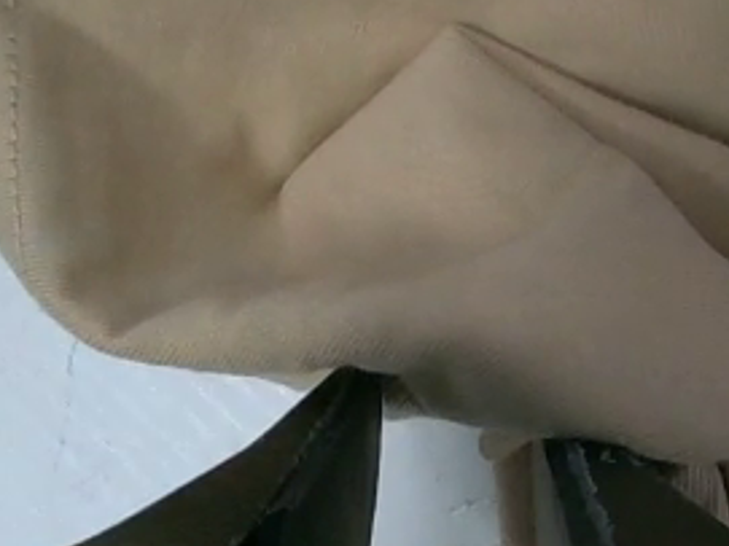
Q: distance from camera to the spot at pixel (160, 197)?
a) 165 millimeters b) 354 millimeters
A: a
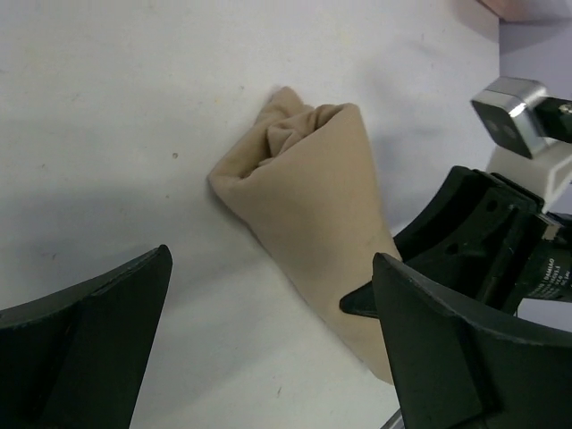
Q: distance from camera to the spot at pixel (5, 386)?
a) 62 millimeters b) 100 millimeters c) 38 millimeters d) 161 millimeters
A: a
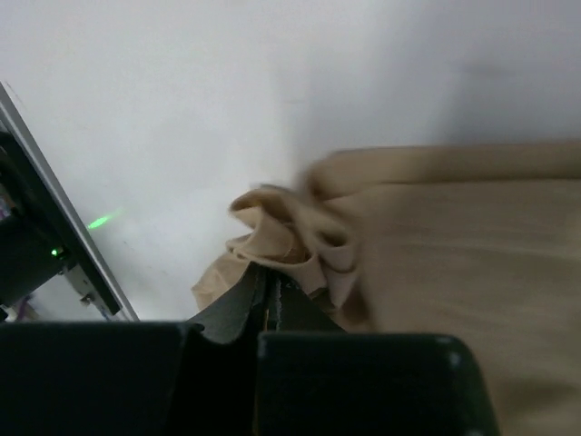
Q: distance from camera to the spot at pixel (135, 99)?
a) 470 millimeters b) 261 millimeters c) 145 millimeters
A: c
